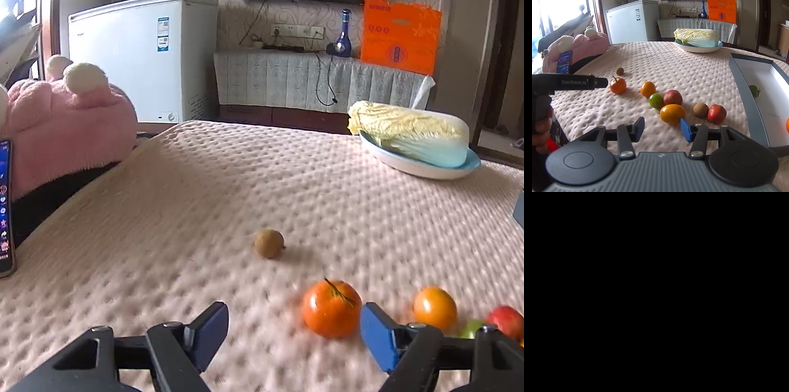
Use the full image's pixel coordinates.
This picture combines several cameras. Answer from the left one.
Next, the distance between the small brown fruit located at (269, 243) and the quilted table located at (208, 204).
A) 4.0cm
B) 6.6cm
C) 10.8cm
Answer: C
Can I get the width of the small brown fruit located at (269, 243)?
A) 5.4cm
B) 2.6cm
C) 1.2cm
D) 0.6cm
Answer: B
